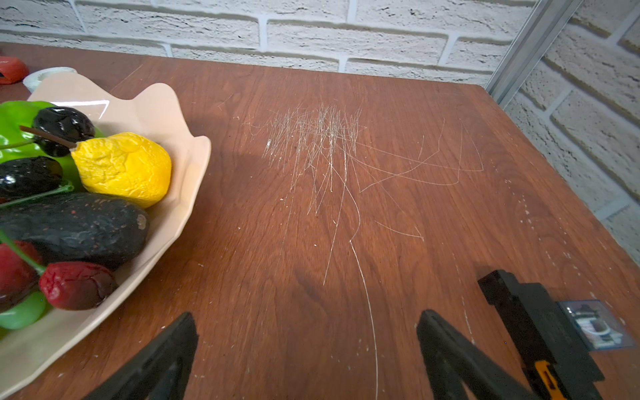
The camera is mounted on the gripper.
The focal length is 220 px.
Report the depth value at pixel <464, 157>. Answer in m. 0.277m
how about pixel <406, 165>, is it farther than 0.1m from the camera yes
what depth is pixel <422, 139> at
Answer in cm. 29.4cm
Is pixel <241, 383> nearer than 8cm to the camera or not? no
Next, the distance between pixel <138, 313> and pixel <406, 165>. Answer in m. 0.276m
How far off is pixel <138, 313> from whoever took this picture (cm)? 15.1cm
